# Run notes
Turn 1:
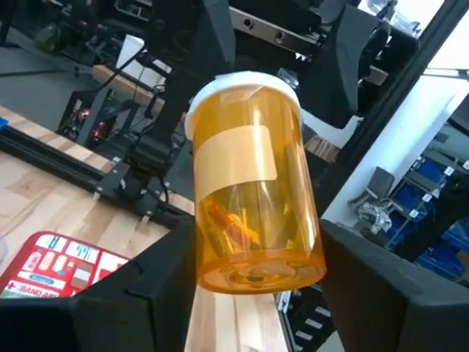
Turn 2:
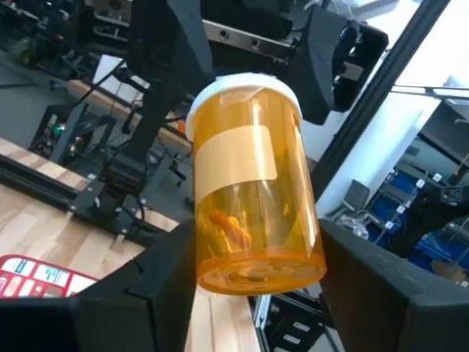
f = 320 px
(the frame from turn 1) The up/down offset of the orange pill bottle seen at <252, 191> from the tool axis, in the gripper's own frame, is 0.020 m up.
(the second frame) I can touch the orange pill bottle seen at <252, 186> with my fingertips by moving 0.004 m left, 0.022 m up and 0.010 m back.
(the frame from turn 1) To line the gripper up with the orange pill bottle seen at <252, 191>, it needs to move 0.004 m left.
